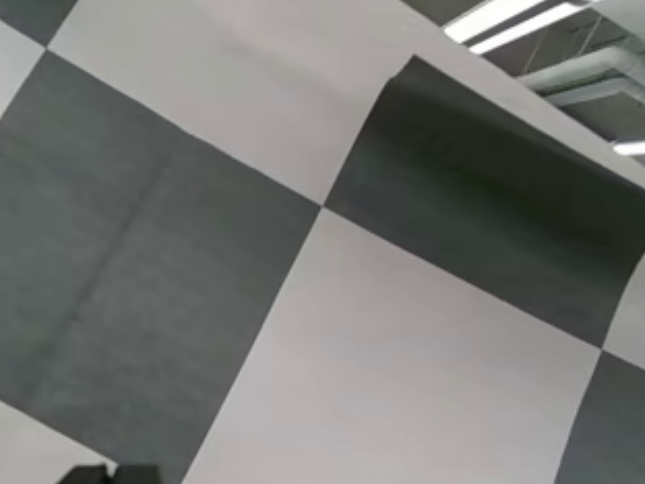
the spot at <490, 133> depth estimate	39 centimeters.
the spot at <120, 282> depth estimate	36 centimeters.
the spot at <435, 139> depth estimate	39 centimeters.
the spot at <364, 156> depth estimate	39 centimeters.
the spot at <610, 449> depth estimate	40 centimeters.
